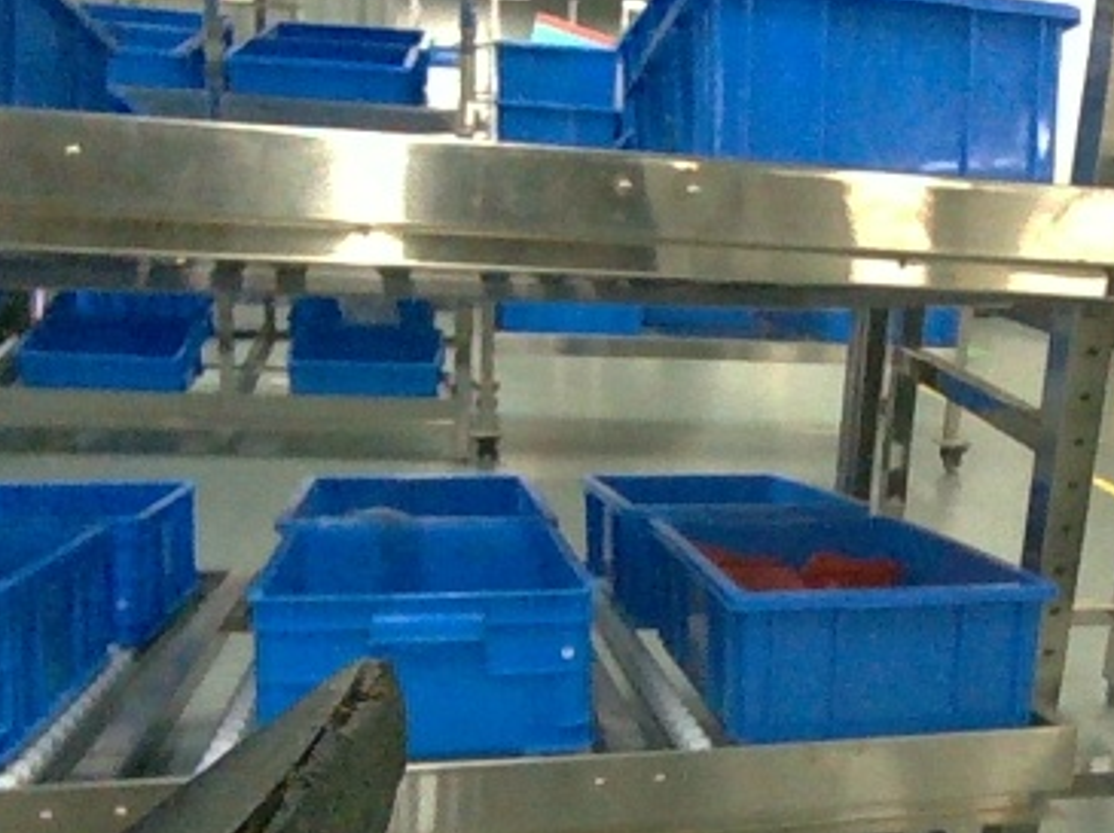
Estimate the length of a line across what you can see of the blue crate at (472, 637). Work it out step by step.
Actual span ≈ 30.2 cm
Endpoints: (258, 644), (588, 634)
Span in the image = √((588 − 258)² + (644 − 634)²) = 330 px
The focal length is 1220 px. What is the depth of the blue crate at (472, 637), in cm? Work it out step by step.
Distance from the camera = focal length × actual span ÷ span in the image = 1220 × 30.2 ÷ 330 = 111.6 cm
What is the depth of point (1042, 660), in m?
1.350
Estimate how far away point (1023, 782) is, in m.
1.288
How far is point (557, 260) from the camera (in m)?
1.002
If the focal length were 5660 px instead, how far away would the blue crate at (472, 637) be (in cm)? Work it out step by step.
Distance from the camera = focal length × actual span ÷ span in the image = 5660 × 30.2 ÷ 330 = 518.0 cm
